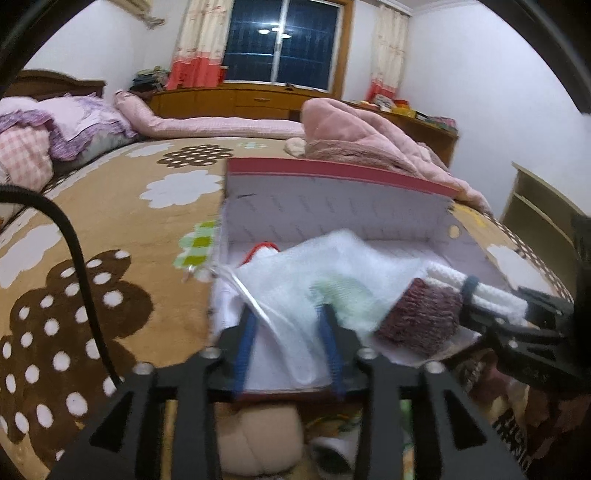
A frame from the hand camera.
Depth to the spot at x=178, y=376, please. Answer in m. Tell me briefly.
The range from the camera to the spot at x=178, y=376 is 0.066 m.

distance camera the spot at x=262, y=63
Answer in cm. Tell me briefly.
The distance from the camera to the spot at x=262, y=63 is 196.5 cm.

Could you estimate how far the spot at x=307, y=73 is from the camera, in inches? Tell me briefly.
Along the camera's viewing axis, the spot at x=307, y=73 is 83.2 in out.

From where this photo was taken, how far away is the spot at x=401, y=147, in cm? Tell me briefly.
The range from the camera to the spot at x=401, y=147 is 49.4 cm.

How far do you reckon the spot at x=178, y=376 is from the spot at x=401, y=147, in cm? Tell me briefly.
Measured in 3D, the distance from the spot at x=178, y=376 to the spot at x=401, y=147 is 63.5 cm.

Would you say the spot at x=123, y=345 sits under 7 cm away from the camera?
no

